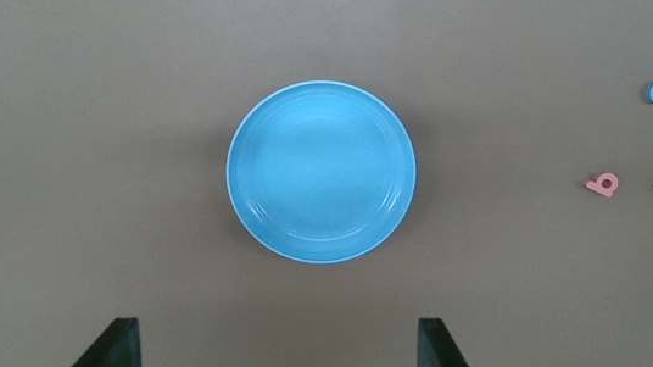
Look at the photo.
From the jaws, how far left or right is the blue plate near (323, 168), in inches? Right: 1.0 in
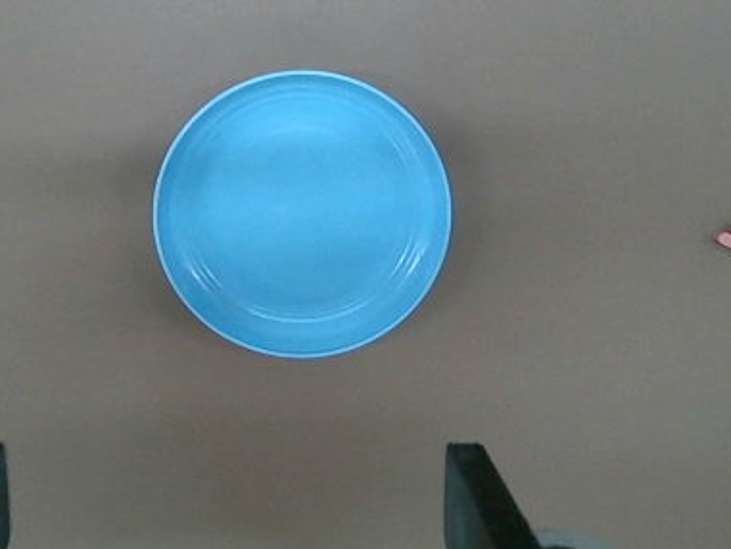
From the jaws, how far left or right is the blue plate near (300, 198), in inches? Right: 1.1 in
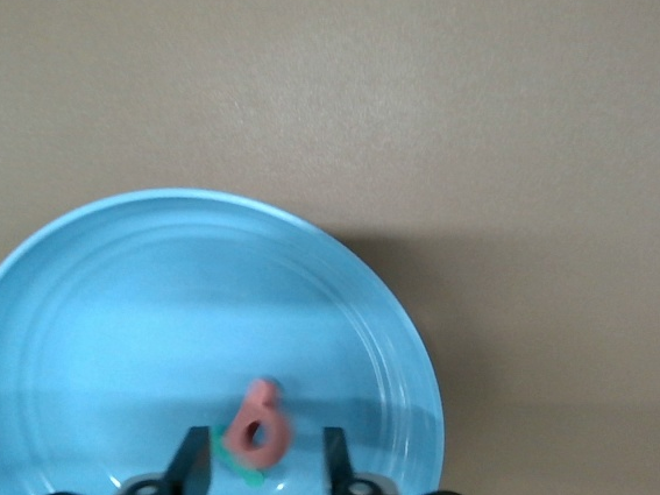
From the jaws, how far left or right is the blue plate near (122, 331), in inches? Left: 2.5 in
